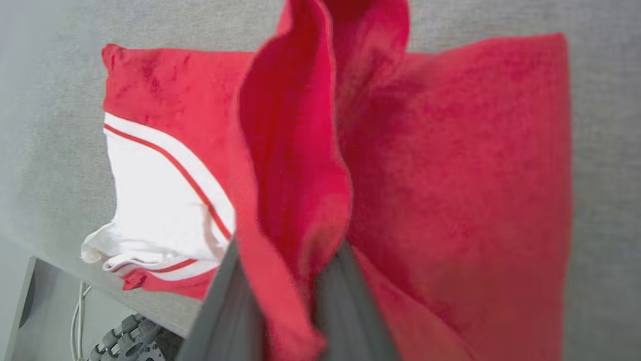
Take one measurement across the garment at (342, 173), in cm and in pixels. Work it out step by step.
Real span ≈ 26.5 cm
Edges: (113, 173), (569, 173)
Span in the image = 569 - 113 = 456 px
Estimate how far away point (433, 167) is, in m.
0.14
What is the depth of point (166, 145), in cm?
21.3
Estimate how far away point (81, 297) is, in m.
0.90
